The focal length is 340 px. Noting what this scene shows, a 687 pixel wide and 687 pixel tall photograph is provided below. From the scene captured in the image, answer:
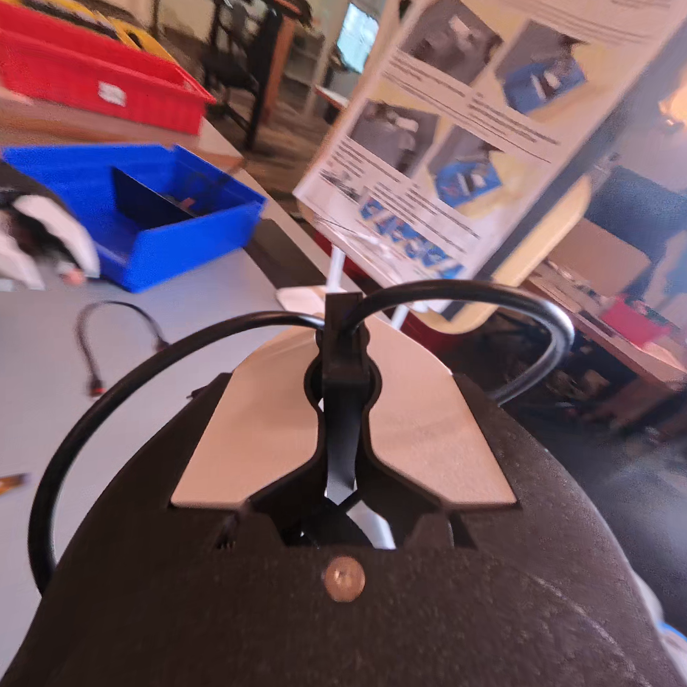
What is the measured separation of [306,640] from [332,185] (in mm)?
523

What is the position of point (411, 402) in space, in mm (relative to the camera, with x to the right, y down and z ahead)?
(17, 15, 86)

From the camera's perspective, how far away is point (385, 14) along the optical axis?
4186 millimetres

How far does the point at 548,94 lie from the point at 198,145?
2.696 ft

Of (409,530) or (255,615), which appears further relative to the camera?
(409,530)

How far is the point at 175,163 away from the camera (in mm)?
648

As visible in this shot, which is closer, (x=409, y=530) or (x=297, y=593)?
(x=297, y=593)

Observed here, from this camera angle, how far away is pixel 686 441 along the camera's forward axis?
467mm

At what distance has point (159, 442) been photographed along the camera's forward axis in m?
0.075

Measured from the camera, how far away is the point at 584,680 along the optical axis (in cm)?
4.1

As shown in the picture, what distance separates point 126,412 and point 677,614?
2206mm

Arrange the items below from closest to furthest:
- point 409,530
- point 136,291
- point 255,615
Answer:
point 255,615
point 409,530
point 136,291

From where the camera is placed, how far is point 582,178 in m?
0.356

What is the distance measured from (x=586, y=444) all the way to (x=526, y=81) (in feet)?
6.150

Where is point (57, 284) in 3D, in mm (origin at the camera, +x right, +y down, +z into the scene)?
(-360, -75, 430)

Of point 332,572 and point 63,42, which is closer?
point 332,572

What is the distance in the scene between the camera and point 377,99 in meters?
0.458

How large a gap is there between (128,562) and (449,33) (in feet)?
1.869

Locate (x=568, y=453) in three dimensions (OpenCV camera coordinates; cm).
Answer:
(111.2, 54.3, 169.7)

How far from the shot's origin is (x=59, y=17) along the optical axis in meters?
0.829

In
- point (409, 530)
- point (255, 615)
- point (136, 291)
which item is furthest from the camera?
point (136, 291)

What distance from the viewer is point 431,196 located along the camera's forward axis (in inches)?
17.00

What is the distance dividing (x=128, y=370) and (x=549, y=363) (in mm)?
416
